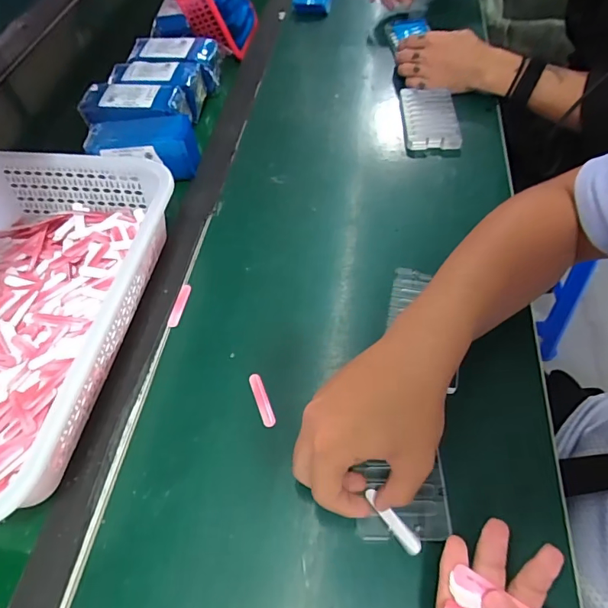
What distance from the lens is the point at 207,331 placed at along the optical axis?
43.7 cm

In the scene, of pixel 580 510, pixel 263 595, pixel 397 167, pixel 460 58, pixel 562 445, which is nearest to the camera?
pixel 263 595

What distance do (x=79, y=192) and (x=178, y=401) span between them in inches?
10.99

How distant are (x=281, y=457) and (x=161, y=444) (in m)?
0.10

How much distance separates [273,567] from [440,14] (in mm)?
1034

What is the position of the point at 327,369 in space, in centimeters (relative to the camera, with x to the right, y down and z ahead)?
(2.1, 6.0, 40.9)

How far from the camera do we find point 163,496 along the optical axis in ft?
1.15

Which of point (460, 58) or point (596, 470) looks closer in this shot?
point (596, 470)

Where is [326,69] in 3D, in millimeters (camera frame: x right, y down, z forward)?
(36, -371, 706)

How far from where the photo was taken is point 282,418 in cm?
38.4

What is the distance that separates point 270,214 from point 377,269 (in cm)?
14.7

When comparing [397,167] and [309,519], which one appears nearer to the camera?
[309,519]

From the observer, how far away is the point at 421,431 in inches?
11.06

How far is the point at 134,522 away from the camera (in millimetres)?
339

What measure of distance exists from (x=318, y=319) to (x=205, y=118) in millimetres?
424

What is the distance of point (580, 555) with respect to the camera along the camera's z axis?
1.152 feet

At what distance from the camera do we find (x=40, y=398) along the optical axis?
37.9 centimetres

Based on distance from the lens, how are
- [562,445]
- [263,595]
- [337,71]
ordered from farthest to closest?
[337,71]
[562,445]
[263,595]

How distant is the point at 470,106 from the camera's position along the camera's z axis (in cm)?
64.7

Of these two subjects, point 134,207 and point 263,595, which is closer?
point 263,595

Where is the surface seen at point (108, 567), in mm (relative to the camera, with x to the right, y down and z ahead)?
(-141, 190, 321)

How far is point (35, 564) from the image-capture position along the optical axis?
0.33 metres

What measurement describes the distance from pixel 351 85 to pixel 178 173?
311 mm
